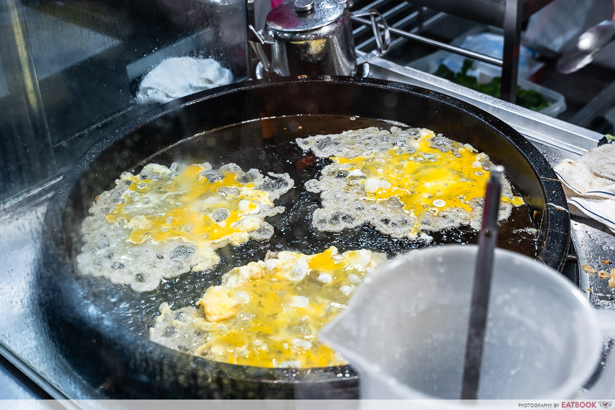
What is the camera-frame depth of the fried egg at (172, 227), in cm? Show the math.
Opposite edges: (80, 229), (273, 229)
Physical size across the view ~ 19.5 cm
Apparent size = 273 - 80 = 193 px
Focal length ~ 860 px
Distance = focal length * physical size / apparent size = 860 * 19.5 / 193 = 86.9 cm
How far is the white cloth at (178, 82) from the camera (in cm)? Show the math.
Opposite edges: (136, 99), (231, 71)
Physical size across the view ~ 12.0 cm
Apparent size = sqrt((231 - 136)**2 + (99 - 71)**2) = 99 px
Distance = focal length * physical size / apparent size = 860 * 12.0 / 99 = 104.2 cm
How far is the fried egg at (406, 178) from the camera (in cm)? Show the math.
Opposite edges: (297, 143), (491, 164)
Physical size across the view ~ 20.7 cm
Apparent size = sqrt((491 - 297)**2 + (164 - 143)**2) = 195 px
Distance = focal length * physical size / apparent size = 860 * 20.7 / 195 = 91.3 cm
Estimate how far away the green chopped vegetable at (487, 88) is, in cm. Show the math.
Opposite edges: (439, 64), (549, 103)
Physical size across the view ~ 19.4 cm
Apparent size = sqrt((549 - 439)**2 + (103 - 64)**2) = 117 px
Distance = focal length * physical size / apparent size = 860 * 19.4 / 117 = 142.6 cm
